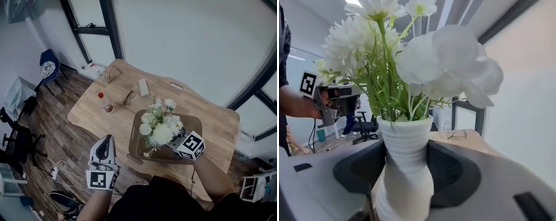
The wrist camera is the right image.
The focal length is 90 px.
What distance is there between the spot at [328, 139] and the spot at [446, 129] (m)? About 2.803 m.
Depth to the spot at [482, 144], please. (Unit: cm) About 58.7 cm.
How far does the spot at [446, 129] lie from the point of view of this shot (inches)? About 30.2 in.
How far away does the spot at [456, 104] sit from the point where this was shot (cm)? About 182.5 cm.
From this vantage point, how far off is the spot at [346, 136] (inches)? About 79.1 in.
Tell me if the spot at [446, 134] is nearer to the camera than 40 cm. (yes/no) No.
